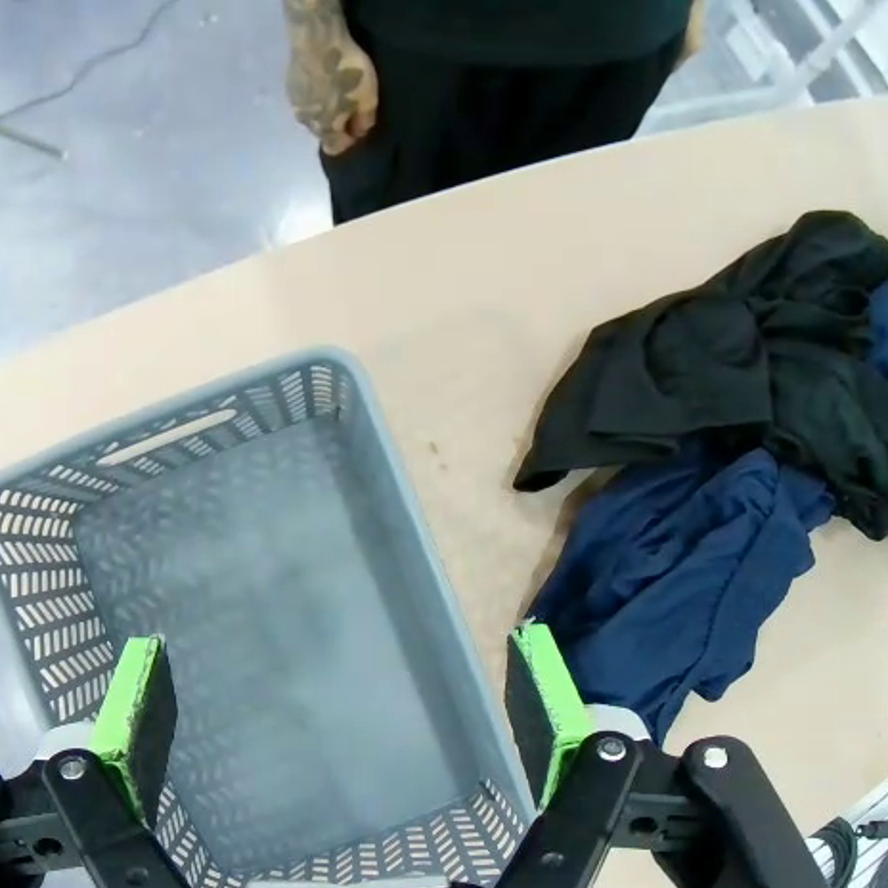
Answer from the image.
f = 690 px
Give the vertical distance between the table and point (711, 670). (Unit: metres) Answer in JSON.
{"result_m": 0.076}
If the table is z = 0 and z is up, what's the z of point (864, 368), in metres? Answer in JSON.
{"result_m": 0.092}
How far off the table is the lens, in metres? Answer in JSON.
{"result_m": 0.456}
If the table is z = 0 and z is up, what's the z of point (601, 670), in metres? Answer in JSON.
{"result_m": 0.081}
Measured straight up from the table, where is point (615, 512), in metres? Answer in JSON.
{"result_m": 0.052}
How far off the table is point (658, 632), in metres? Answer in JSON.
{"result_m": 0.087}
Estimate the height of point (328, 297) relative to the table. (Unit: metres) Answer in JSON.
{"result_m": 0.000}
